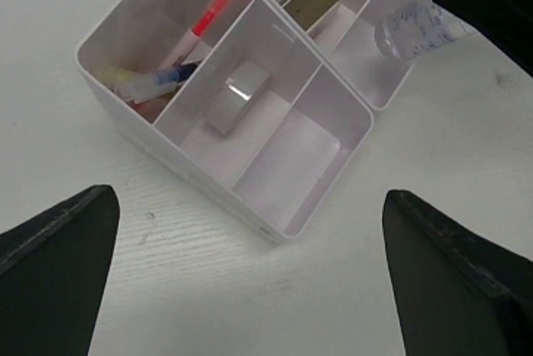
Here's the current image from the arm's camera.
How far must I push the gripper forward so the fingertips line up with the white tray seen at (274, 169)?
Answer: 16 centimetres
